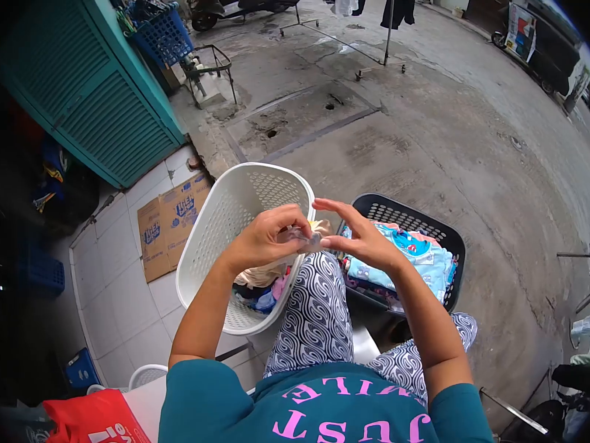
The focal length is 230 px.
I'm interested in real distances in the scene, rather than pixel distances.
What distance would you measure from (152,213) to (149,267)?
1.106 feet

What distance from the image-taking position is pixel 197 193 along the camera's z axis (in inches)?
47.14

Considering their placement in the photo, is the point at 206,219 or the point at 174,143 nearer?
the point at 206,219

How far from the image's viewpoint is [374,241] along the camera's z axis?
294mm

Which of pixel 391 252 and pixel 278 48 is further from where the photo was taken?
pixel 278 48

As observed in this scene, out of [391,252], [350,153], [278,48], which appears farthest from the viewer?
[278,48]

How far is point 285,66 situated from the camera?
67.92 inches

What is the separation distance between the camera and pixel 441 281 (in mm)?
547

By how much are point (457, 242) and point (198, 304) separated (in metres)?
0.749

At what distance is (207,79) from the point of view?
1.442 meters

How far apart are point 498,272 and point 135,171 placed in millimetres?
2311

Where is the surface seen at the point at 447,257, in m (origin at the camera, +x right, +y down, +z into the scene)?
(0.474, 0.106, 0.581)

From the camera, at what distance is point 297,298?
47.9cm

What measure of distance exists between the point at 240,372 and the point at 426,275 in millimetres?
831

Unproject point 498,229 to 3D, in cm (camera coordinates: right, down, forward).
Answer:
(127.1, 3.0, 99.0)

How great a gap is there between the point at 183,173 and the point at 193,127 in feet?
1.021

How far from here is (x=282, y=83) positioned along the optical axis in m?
1.614

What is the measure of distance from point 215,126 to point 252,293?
3.759 feet

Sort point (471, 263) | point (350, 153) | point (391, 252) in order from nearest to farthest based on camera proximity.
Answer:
point (391, 252) < point (471, 263) < point (350, 153)

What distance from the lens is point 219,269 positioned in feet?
0.948

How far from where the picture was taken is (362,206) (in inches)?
28.95

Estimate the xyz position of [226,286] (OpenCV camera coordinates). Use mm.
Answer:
(-94, 89, 295)

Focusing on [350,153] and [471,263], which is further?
[350,153]
